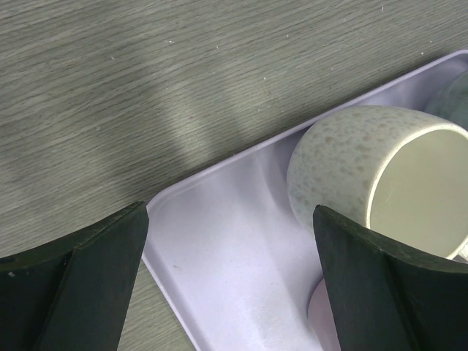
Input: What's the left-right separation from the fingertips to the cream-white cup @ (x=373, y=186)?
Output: right by 6.6 cm
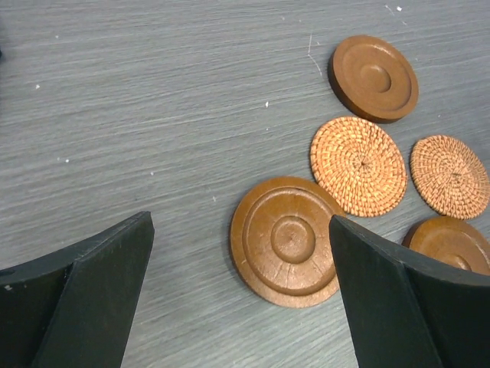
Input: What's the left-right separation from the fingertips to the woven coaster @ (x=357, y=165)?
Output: right by 11.3 cm
